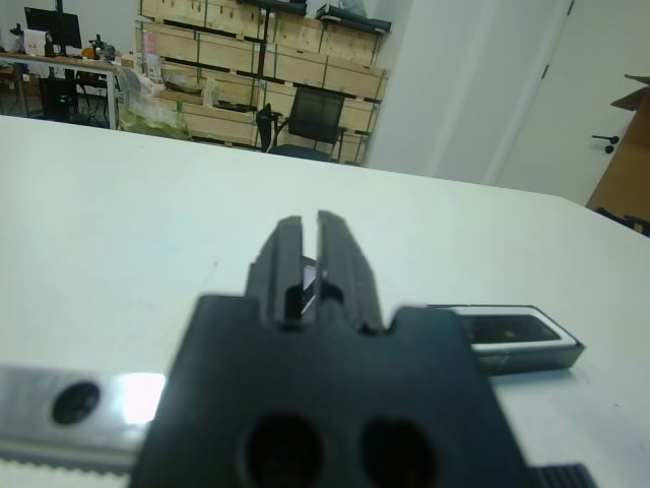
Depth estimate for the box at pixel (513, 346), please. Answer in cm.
That's 20.8 centimetres.
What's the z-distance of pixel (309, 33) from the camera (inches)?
I'd estimate 113.2 inches.
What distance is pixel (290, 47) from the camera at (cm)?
It's 289.3 centimetres away.
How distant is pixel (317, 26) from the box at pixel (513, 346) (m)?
Estimated: 3.425 metres.
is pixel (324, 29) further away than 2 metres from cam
yes
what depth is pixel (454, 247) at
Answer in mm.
It's about 395 millimetres away.
